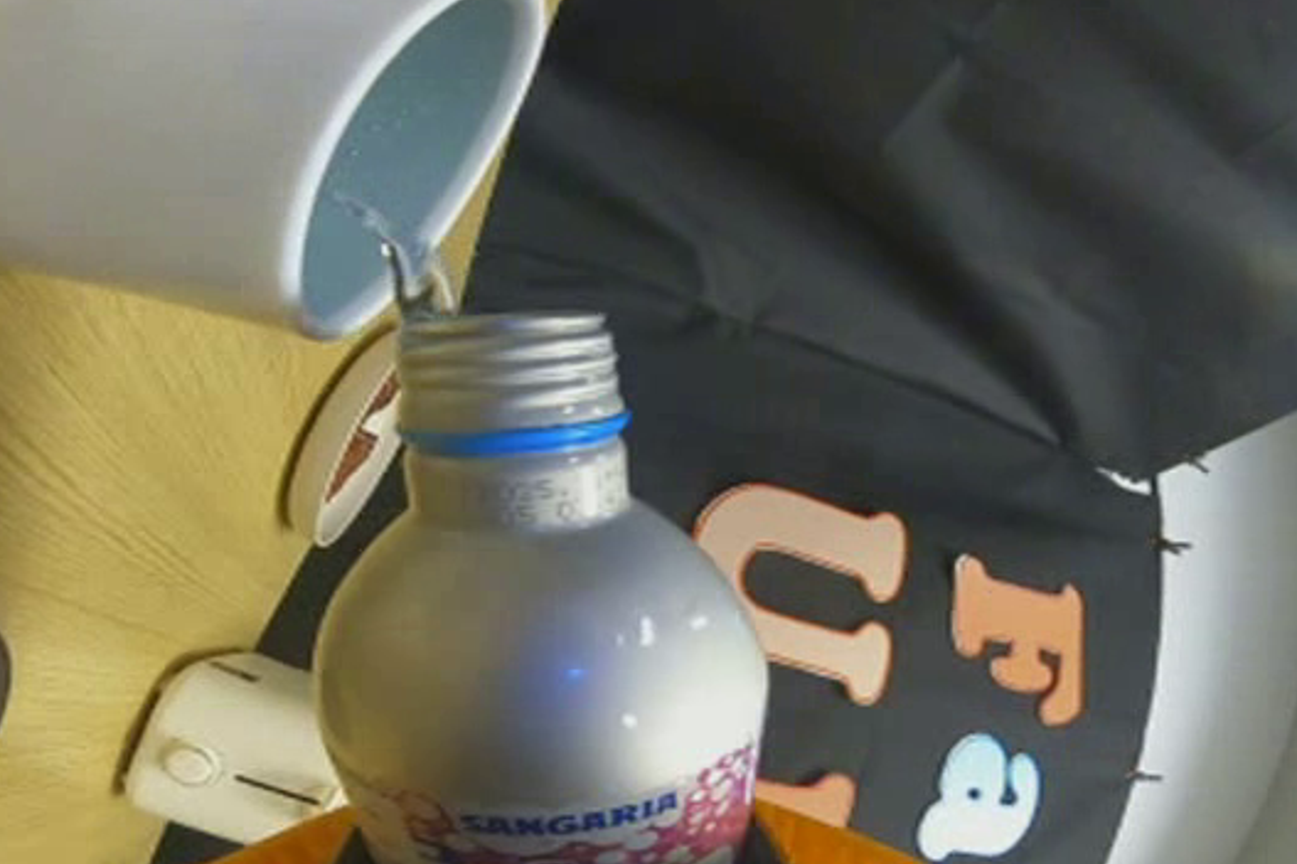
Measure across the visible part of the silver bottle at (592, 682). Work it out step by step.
True size: about 6.2 cm
Endpoints: (317, 642), (763, 707)
Size in the image = sqrt((763 - 317)^2 + (707 - 642)^2) = 451 px
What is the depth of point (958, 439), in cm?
100.5
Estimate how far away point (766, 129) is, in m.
0.683
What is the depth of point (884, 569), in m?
0.947
